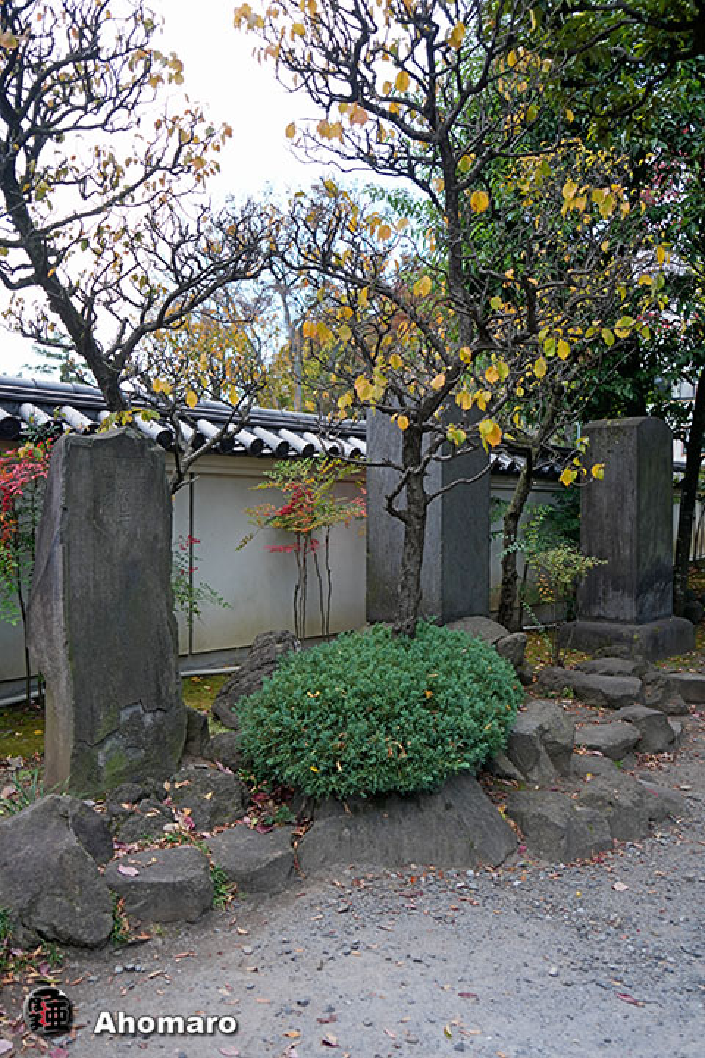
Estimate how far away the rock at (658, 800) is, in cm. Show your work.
Edge pixels: (637, 780), (682, 816)
Real size ≈ 28.5 cm
Size in the image = √((682 − 637)² + (816 − 780)²) = 58 px
Focal length ≈ 880 px
Depth = focal length × real size / size in the image = 880 × 28.5 / 58 = 432.4 cm
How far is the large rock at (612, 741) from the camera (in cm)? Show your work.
Edge pixels: (577, 727), (636, 748)
Real size ≈ 37.8 cm
Size in the image = √((636 − 577)² + (748 − 727)²) = 63 px
Depth = focal length × real size / size in the image = 880 × 37.8 / 63 = 528.0 cm
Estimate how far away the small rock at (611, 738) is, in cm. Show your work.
Edge pixels: (576, 727), (636, 748)
Real size ≈ 38.0 cm
Size in the image = √((636 − 576)² + (748 − 727)²) = 64 px
Depth = focal length × real size / size in the image = 880 × 38.0 / 64 = 522.5 cm
